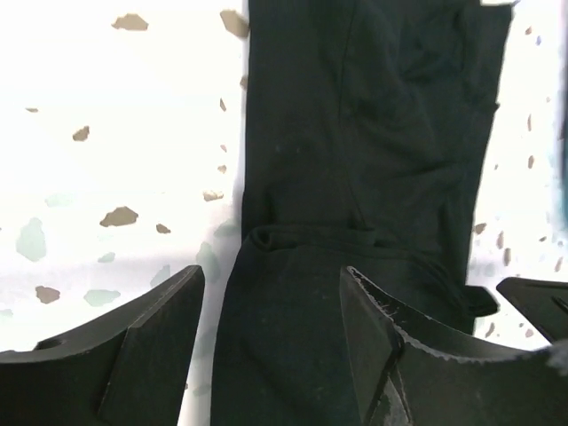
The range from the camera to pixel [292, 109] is 9 inches.
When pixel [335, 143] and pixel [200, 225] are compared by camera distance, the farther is pixel [335, 143].
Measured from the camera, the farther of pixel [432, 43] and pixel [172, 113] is pixel [432, 43].
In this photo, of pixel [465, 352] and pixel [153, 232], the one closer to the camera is pixel [465, 352].
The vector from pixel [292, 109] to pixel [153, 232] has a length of 5 inches.
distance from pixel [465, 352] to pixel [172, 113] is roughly 8 inches
